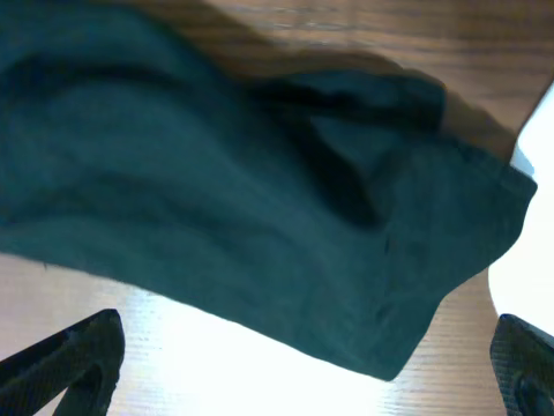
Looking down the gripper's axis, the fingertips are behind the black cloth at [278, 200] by 7.0 cm.
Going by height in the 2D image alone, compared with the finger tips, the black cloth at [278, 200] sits higher.
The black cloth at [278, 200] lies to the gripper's left.
